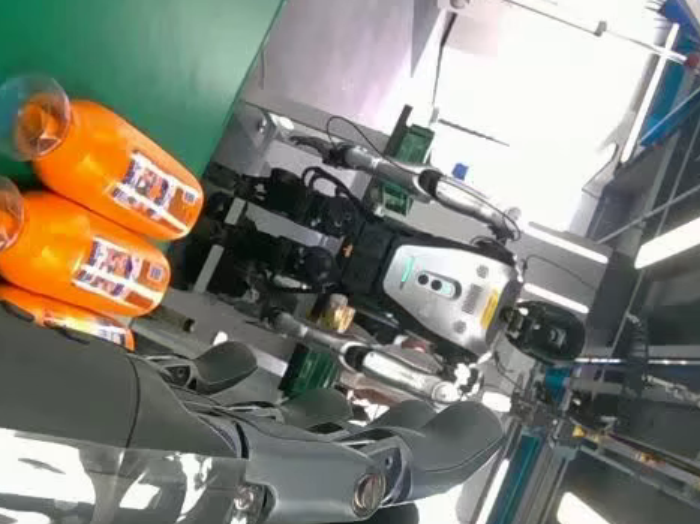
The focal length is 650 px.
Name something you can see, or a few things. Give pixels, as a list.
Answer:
- wrists (318, 466)

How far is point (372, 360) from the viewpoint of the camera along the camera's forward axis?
1.86 metres

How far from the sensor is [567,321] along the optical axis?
197.4 cm

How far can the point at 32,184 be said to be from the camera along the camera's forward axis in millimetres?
475

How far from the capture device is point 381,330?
6.605 feet
